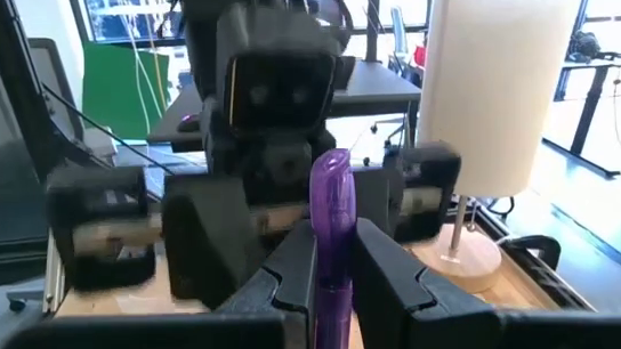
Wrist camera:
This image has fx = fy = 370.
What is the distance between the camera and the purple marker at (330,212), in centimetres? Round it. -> 9
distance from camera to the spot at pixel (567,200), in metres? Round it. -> 2.49
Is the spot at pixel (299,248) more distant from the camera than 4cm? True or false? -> true
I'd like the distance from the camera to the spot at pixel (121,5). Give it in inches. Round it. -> 124
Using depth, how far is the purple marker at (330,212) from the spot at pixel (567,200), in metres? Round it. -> 2.95
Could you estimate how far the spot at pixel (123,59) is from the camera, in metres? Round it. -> 3.25
